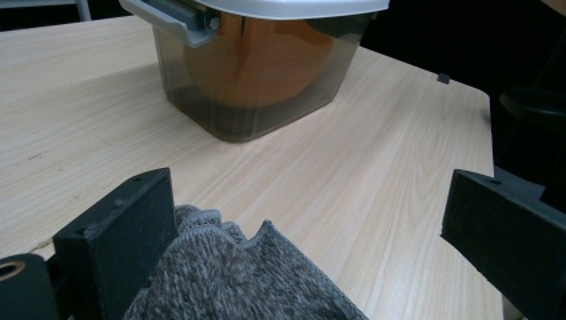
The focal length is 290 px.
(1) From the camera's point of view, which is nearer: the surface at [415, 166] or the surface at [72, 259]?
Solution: The surface at [72, 259].
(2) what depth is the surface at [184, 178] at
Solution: 236 millimetres.
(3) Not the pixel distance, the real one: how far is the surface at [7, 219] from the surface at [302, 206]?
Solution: 197 millimetres.
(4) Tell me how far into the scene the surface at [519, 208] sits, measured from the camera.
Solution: 65 millimetres.
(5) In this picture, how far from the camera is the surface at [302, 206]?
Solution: 236 millimetres.
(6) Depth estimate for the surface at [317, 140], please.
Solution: 312 millimetres.
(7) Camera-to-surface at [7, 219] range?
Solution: 181 millimetres.
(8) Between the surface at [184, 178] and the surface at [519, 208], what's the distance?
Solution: 217 millimetres.
